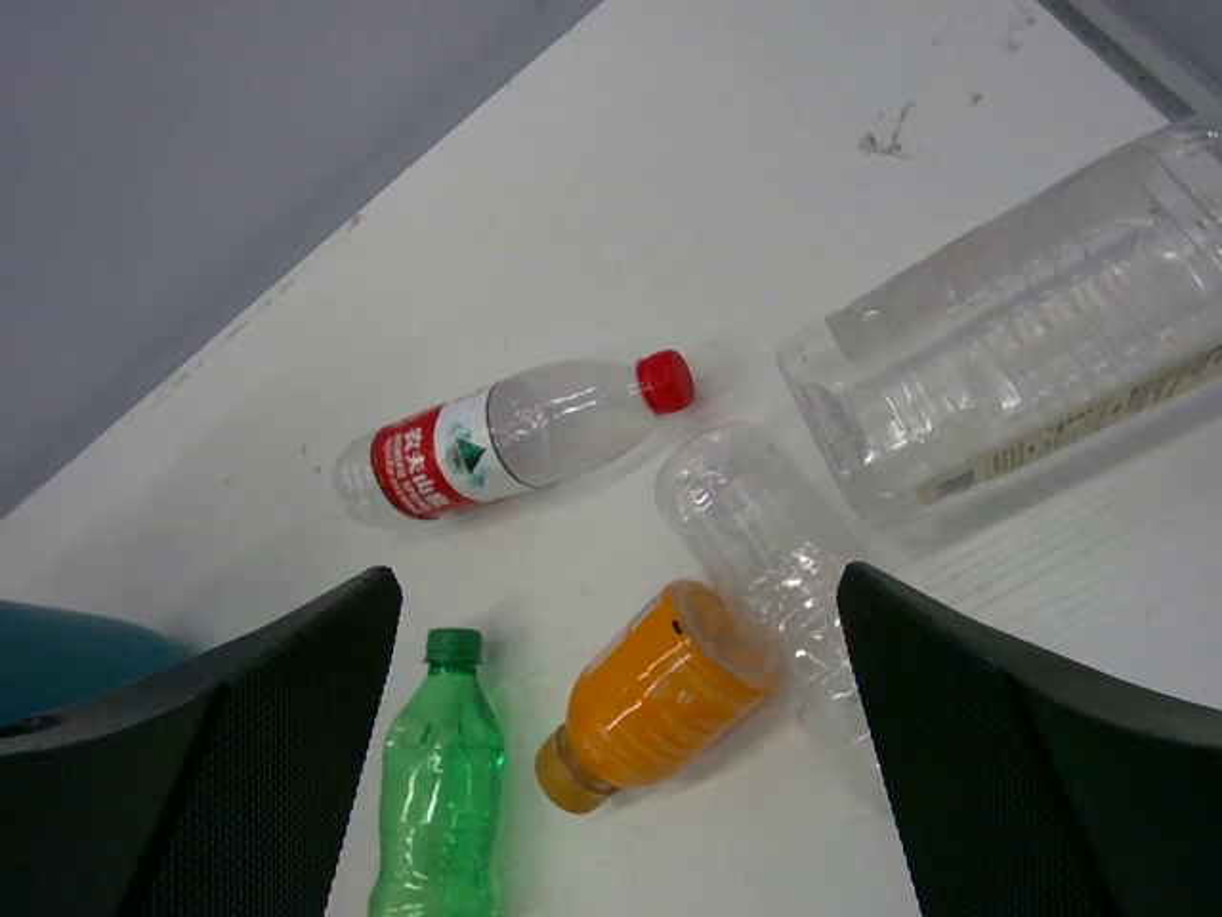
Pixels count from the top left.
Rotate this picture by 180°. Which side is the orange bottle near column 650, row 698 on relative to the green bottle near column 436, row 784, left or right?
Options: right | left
left
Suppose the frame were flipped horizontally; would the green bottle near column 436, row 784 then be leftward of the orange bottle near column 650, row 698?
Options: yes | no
no
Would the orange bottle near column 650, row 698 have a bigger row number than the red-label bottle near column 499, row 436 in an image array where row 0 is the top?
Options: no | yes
yes
